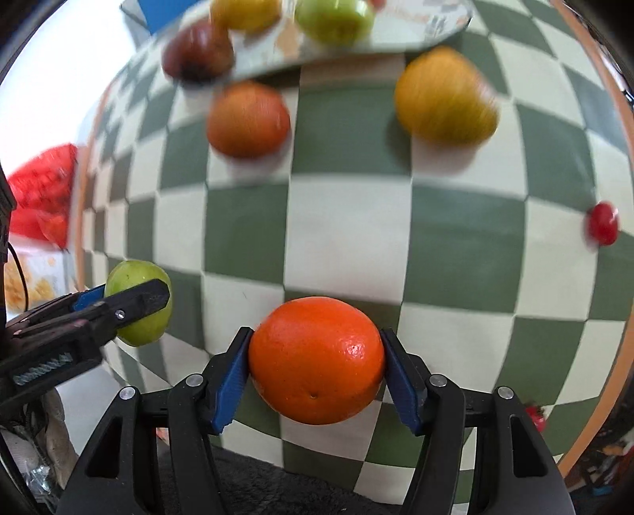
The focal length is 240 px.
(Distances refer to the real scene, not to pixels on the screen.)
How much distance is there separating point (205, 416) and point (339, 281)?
115mm

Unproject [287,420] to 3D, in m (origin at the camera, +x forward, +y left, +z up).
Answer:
(0.186, 0.024, -0.134)

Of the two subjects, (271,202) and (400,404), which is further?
(271,202)

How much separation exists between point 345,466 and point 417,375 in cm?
17.7

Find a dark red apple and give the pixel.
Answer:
(198,52)

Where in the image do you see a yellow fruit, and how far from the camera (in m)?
(446, 95), 0.080 m

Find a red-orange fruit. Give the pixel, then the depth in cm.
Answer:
(249, 119), 12.9 cm

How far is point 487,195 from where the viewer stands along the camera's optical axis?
0.117 meters

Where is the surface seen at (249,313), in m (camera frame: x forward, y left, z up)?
(0.184, 0.051, -0.034)

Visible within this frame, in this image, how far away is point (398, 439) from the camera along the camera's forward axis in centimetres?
15.2

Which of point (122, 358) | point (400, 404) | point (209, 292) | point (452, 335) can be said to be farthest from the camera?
point (122, 358)

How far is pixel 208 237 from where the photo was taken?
0.191m

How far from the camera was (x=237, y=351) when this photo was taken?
9.4 centimetres

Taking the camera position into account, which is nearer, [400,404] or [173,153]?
[400,404]

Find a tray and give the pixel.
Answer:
[396,34]

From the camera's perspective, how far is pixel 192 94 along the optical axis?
0.187 m

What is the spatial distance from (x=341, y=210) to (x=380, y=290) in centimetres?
5.5

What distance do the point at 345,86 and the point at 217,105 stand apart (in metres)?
0.090

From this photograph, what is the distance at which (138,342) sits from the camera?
150 mm

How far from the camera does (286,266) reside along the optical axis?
16.8cm

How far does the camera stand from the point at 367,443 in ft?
0.531
